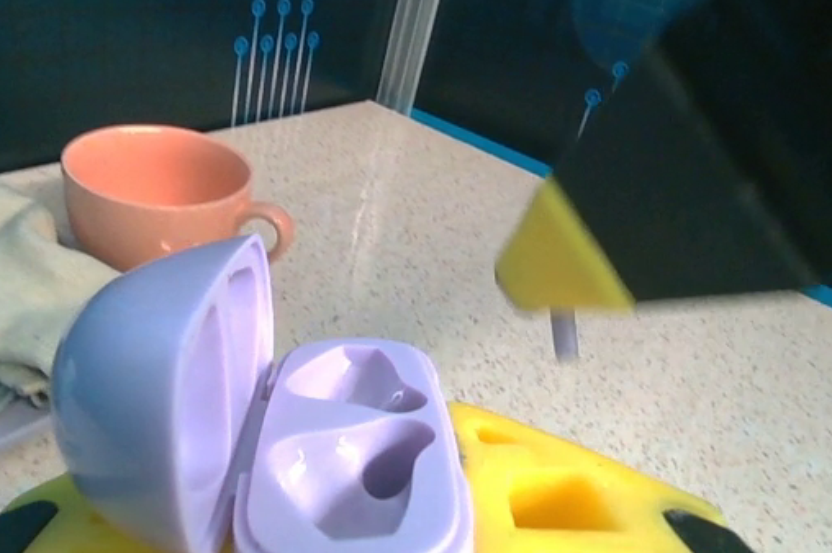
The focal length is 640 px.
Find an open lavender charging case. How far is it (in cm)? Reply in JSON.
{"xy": [349, 470], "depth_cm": 6.3}
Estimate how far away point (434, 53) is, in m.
0.854
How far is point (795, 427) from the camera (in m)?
0.412
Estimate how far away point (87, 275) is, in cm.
33.8
